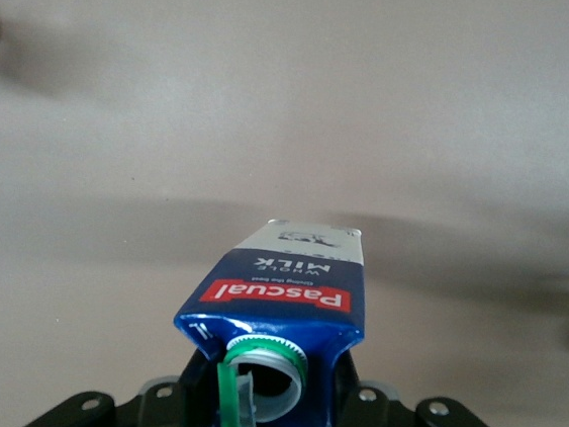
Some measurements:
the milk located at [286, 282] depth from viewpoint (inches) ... 6.1
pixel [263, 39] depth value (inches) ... 17.7
